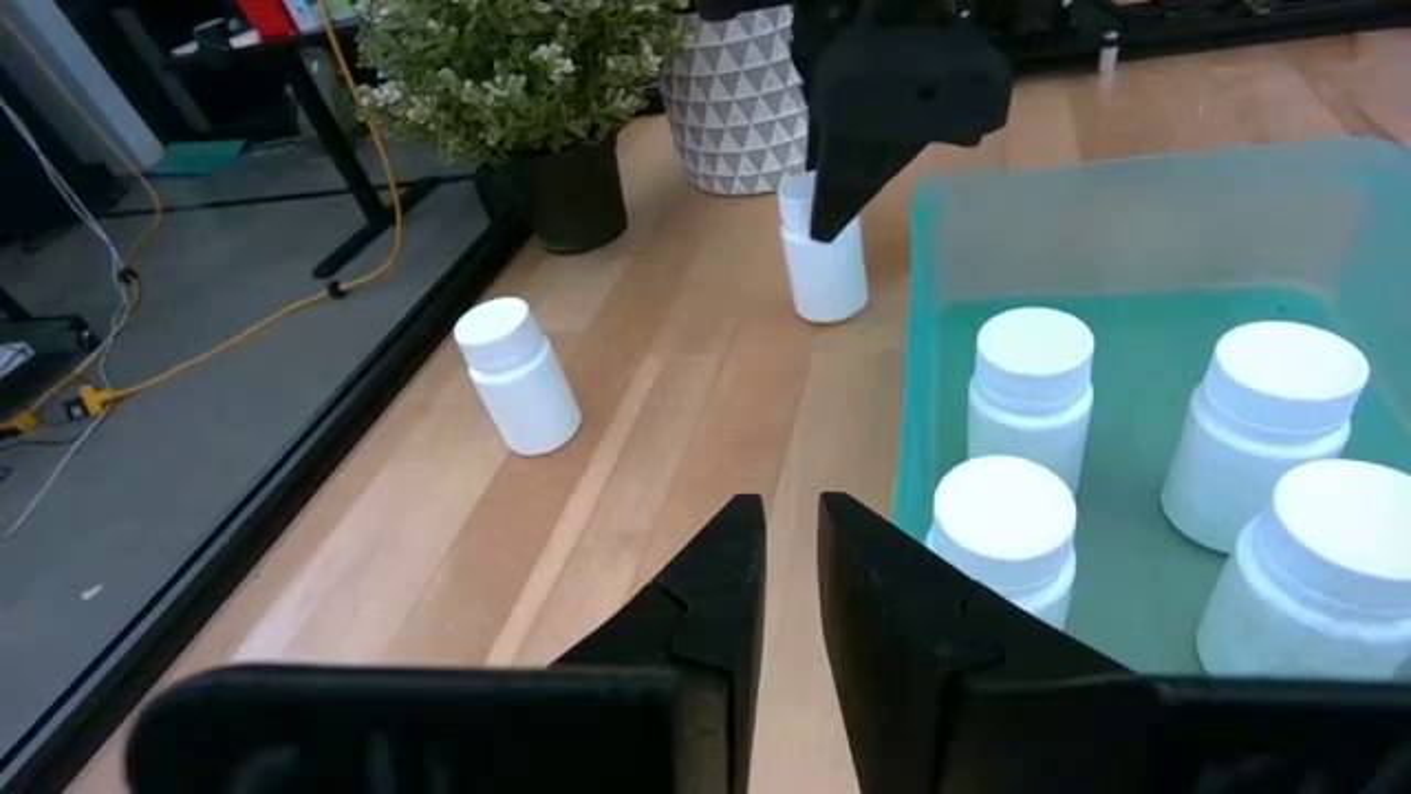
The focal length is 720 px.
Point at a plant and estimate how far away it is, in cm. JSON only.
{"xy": [516, 76], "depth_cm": 37.3}
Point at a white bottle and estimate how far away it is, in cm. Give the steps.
Location: (516, 373)
Endpoints: (483, 303), (552, 451)
Apparent span = sqrt((552 - 483)^2 + (451 - 303)^2) = 163 px
Real span: about 7.9 cm
Depth = focal length * real span / apparent span = 720 * 7.9 / 163 = 34.9 cm
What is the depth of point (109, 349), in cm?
276.8
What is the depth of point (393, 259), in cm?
286.7
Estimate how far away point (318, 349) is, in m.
2.45
